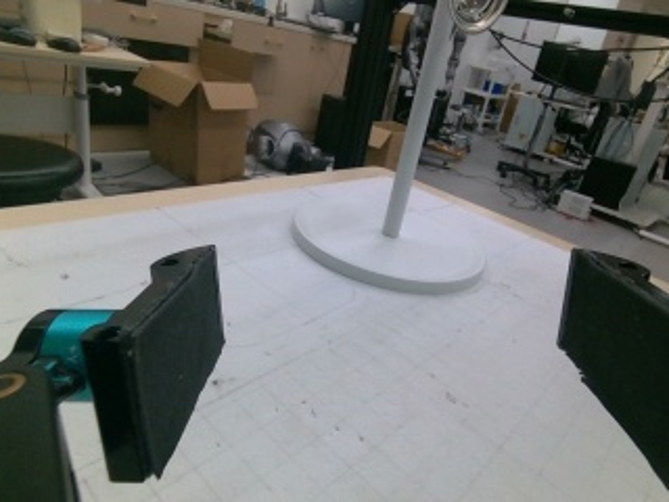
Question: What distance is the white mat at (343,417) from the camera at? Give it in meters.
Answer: ~0.26m

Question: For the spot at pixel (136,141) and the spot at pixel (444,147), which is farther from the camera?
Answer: the spot at pixel (444,147)

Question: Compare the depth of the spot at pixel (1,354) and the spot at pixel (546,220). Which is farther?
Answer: the spot at pixel (546,220)

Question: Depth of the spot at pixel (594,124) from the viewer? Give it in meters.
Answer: ~3.67m

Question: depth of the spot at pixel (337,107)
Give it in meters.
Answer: ~3.23m

